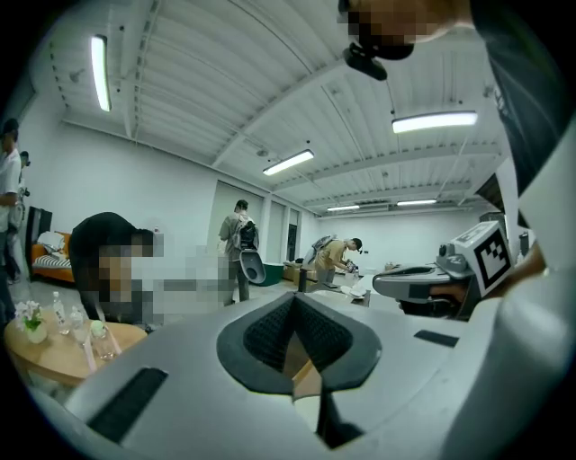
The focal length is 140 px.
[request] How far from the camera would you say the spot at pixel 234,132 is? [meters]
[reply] 1.943 m.
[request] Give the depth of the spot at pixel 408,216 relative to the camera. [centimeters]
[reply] 373.1 cm.
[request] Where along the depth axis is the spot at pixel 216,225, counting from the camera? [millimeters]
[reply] 3013 mm.
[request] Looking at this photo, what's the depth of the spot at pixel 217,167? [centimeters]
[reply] 275.8 cm.
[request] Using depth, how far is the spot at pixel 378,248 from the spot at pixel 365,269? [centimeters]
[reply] 86.6 cm.
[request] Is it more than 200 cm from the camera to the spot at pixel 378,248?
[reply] Yep.
